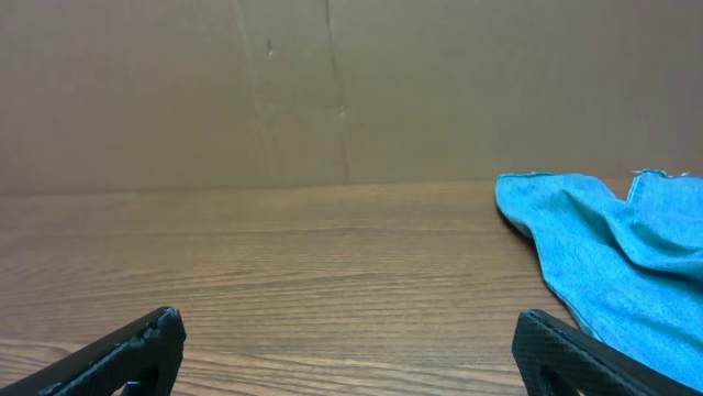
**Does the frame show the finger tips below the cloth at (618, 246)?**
yes

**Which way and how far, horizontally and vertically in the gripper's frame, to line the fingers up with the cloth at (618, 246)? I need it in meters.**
0.273 m to the right, then 0.124 m down

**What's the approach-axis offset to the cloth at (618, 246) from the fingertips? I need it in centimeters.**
23.6 cm

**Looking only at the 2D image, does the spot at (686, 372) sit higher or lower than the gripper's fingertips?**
lower

